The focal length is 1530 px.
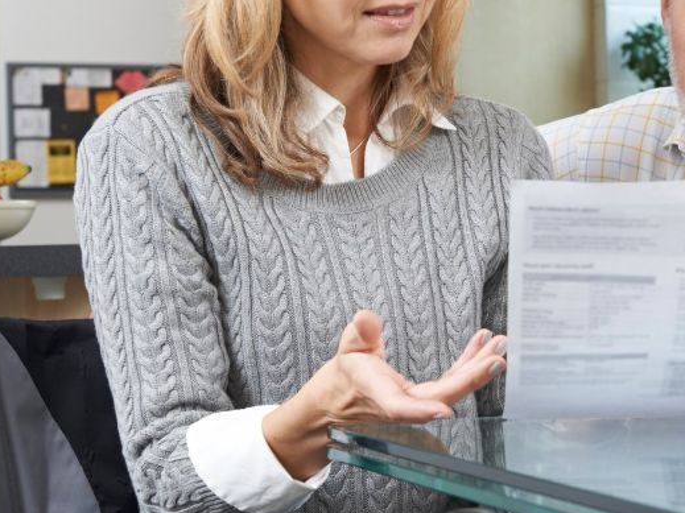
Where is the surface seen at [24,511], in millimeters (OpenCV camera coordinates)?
(-270, 217, 1348)

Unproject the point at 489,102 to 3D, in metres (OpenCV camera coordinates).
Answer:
(0.16, -0.17, 1.68)

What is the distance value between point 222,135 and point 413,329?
0.85 ft

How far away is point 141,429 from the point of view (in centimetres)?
135

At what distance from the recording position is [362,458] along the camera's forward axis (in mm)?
1086

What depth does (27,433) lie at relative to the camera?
4.58ft

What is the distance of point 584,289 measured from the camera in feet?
3.30

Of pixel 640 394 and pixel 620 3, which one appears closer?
pixel 640 394

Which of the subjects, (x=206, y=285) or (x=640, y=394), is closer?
(x=640, y=394)

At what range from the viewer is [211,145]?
57.0 inches

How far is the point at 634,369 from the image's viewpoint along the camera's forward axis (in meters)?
1.05

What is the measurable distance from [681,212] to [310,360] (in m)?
0.54

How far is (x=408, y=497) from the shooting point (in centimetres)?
146

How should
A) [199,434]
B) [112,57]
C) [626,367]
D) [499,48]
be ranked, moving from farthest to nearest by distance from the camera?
[112,57] > [499,48] > [199,434] > [626,367]

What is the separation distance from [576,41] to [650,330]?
3679mm

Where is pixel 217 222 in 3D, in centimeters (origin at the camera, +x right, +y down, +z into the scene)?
(-11, -3, 142)

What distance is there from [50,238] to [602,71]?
2.85m

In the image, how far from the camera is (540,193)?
100 cm

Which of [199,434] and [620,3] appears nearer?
[199,434]

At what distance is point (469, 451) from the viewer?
1011 mm

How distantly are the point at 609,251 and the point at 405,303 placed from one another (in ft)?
1.65

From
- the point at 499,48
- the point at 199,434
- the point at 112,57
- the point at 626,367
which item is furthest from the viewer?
the point at 112,57

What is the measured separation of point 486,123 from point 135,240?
45 cm
